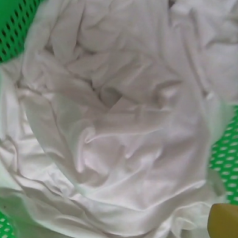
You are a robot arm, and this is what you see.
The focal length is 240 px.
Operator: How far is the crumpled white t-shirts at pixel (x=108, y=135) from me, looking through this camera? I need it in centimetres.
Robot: 18.2 cm
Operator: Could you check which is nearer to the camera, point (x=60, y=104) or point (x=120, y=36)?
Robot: point (x=60, y=104)
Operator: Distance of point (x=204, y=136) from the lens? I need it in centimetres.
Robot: 21.5 cm
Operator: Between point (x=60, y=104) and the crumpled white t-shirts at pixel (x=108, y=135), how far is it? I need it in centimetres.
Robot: 5.8 cm
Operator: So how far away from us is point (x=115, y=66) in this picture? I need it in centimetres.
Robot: 25.1 cm
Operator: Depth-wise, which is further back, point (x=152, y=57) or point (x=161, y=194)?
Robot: point (x=152, y=57)
